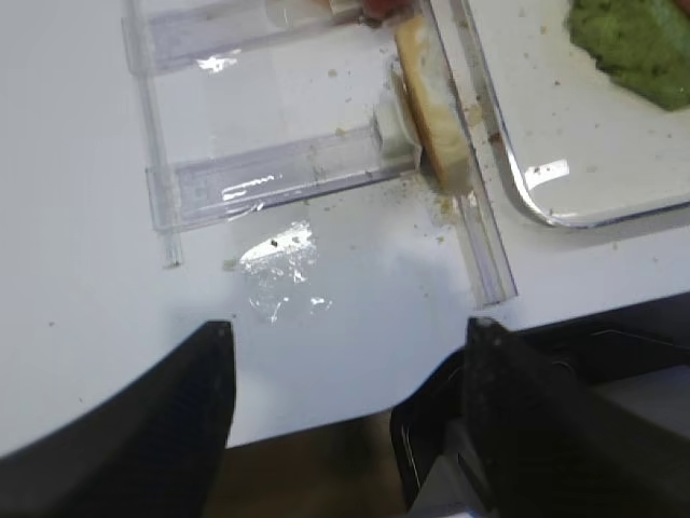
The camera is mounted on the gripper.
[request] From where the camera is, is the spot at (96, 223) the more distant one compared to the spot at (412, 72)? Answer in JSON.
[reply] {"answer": true}
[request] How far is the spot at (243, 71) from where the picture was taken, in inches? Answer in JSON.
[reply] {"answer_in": 12.7}
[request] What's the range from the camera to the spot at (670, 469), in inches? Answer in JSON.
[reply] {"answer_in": 2.4}
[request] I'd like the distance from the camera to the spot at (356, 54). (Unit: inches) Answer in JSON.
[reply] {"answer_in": 12.6}
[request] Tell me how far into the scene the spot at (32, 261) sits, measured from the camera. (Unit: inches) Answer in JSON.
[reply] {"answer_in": 12.1}
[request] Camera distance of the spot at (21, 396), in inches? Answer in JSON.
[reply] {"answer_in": 11.5}
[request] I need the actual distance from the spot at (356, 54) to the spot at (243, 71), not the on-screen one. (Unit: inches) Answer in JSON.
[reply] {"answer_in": 2.7}
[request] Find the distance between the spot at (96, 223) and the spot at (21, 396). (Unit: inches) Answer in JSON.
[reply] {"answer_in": 4.0}
